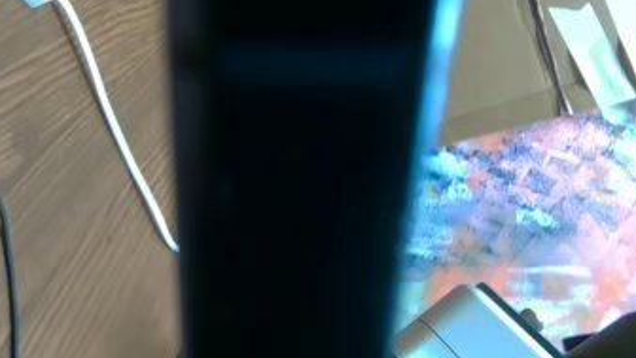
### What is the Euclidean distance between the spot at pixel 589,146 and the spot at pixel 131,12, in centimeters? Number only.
73.3

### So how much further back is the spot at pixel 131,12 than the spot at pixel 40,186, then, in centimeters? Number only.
19.5

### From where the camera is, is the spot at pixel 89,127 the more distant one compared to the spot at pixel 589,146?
No.

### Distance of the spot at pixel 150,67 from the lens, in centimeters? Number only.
72.9

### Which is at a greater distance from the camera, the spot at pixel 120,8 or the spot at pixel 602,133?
spot at pixel 602,133

